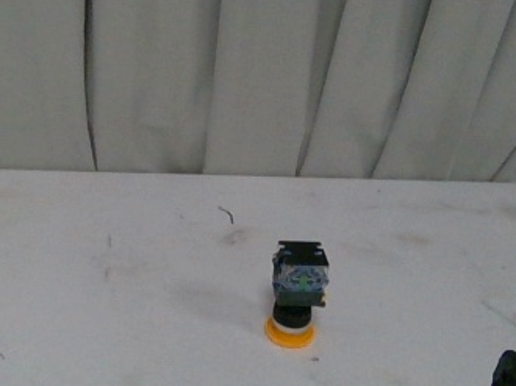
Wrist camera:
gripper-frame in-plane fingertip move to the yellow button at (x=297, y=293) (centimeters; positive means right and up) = (7.9, -20.1)
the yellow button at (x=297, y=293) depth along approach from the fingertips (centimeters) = 27.9
